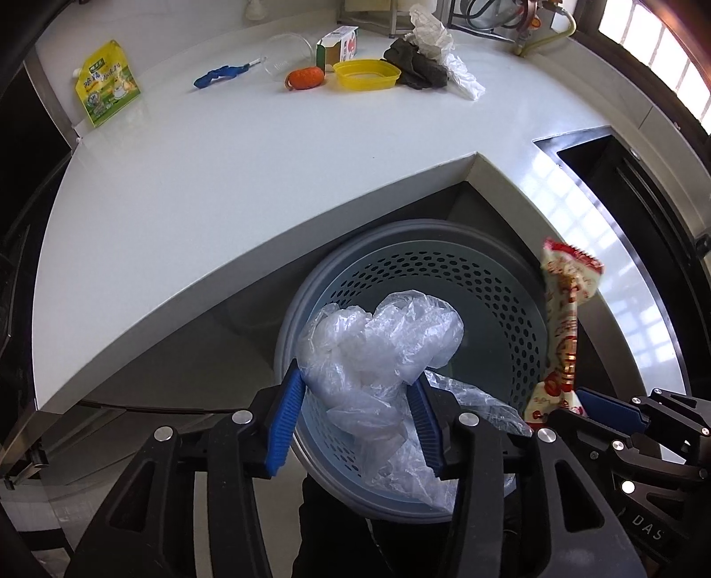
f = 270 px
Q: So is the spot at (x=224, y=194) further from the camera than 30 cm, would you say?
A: no
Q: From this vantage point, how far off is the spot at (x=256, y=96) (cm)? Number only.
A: 23.4
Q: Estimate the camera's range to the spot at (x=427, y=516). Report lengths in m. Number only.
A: 0.155
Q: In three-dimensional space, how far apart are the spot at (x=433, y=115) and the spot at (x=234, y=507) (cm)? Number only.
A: 30.1
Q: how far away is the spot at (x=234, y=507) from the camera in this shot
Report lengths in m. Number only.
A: 0.043
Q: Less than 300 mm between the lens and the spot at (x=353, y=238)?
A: yes
